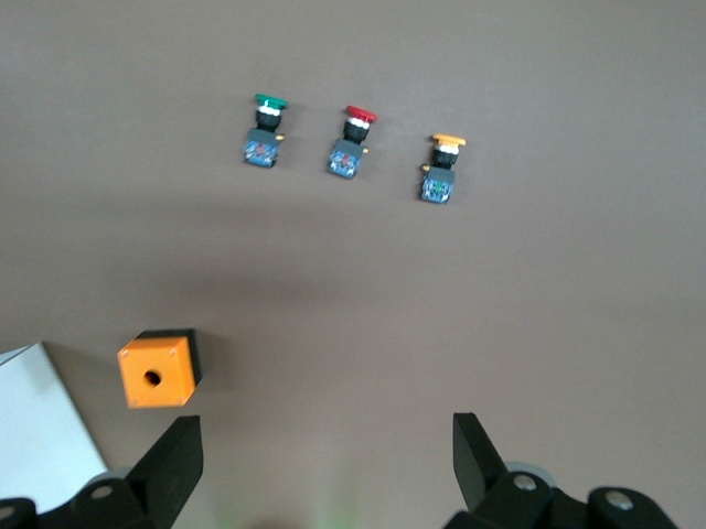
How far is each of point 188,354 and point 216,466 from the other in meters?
0.203

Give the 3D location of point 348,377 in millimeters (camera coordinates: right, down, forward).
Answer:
(-11, 155, 596)

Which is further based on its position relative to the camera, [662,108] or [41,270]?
[41,270]

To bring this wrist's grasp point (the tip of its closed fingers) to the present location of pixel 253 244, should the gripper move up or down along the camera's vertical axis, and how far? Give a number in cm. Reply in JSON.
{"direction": "up", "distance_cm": 8.8}

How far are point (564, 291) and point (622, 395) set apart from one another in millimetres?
188

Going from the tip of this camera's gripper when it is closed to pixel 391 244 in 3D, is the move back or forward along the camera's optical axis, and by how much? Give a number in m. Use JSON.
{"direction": "forward", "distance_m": 0.386}

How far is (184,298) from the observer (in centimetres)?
56.6

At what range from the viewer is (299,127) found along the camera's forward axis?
1.685 ft

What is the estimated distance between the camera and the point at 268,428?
61.6 centimetres

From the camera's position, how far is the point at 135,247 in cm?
54.8

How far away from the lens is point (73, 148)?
20.34 inches

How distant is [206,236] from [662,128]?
581 millimetres

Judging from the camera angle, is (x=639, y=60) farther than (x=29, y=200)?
No

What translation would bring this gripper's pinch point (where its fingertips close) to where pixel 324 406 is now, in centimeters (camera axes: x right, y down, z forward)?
(-3.3, 14.0, 44.4)

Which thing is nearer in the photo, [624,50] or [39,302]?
[624,50]

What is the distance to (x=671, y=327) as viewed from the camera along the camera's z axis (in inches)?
22.88

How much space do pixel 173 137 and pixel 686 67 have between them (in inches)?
24.23

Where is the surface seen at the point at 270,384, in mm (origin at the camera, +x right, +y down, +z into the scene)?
(-119, 166, 599)

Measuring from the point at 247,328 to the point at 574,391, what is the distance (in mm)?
468

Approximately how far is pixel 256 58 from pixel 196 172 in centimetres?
15.3

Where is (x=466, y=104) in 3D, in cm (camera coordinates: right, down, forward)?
(13.2, -19.4, 50.9)

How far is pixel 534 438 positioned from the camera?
0.623 metres

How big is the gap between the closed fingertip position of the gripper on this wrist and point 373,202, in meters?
0.400

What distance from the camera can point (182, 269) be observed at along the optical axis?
0.556 metres

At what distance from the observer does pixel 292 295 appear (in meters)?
0.567
